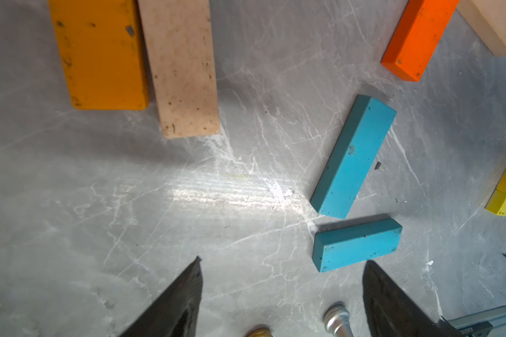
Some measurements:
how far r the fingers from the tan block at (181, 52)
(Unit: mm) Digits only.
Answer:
108
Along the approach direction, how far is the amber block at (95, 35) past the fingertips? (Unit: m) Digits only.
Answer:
0.038
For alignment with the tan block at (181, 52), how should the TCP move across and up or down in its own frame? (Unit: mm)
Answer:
left by 49 / up by 82
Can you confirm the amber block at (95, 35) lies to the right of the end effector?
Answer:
No.
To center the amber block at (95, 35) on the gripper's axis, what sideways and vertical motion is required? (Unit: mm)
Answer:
left by 79 / up by 89
